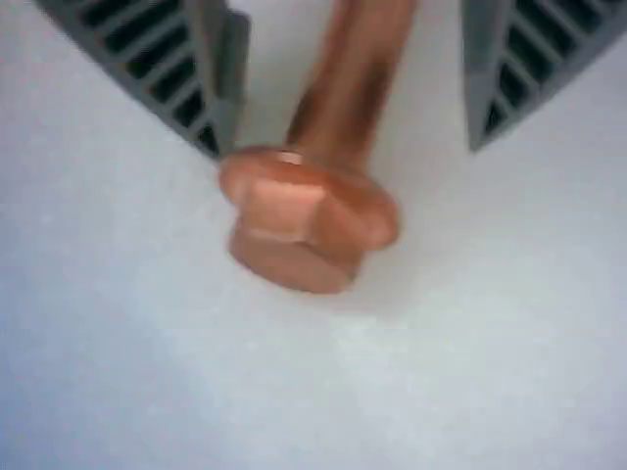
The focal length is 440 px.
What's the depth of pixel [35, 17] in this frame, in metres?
0.135m

